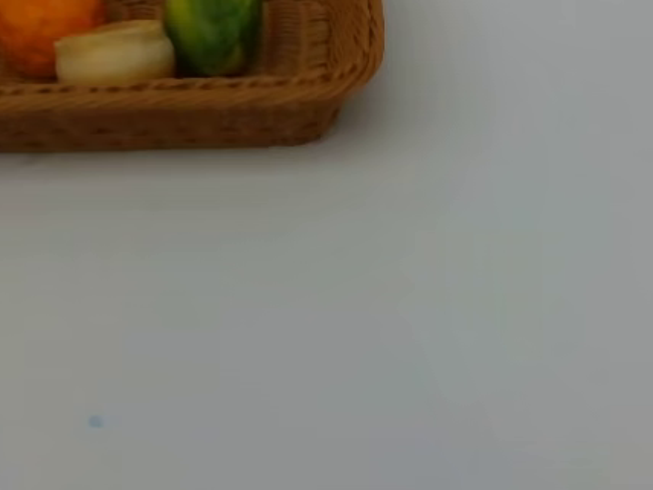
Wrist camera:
Looking at this photo, is the surface at (481, 153) or the surface at (542, 336) farther from where the picture was taken?
=> the surface at (481, 153)
Depth reading at the surface at (614, 408), in mm?
=> roughly 426 mm
Give the depth of the surface at (96, 451) relative to the camera. (in mm)
=> roughly 424 mm
From the camera, how far is the surface at (632, 252), in mm?
=> roughly 488 mm
I'd like the distance from the camera to the surface at (154, 420). (in mm)
=> roughly 433 mm
In this picture, how far from the camera is the surface at (263, 409), in mm?
=> roughly 434 mm
Can you measure the surface at (154, 420) to the surface at (96, 451), in mm?
=> roughly 29 mm
How far apart are the surface at (263, 409) and the surface at (614, 408) in real space, point to point, in mm?
=> roughly 161 mm
